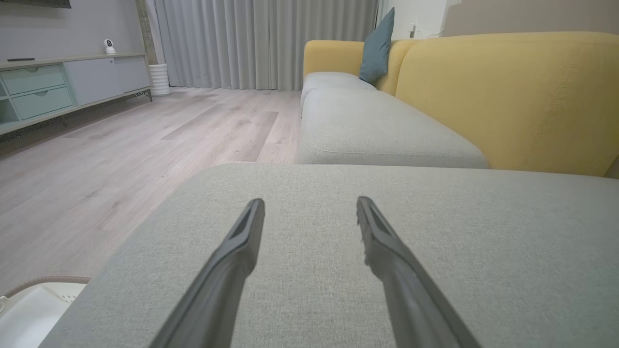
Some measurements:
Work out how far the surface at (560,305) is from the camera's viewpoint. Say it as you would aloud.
twenty-two centimetres
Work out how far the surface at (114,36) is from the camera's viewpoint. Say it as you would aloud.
two hundred forty centimetres
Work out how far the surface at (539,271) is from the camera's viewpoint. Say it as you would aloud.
twenty-five centimetres
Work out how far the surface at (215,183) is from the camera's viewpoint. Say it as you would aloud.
forty-three centimetres
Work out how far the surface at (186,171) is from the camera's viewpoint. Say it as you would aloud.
one hundred twenty-three centimetres
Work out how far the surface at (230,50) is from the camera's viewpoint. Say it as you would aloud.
three hundred thirty-five centimetres
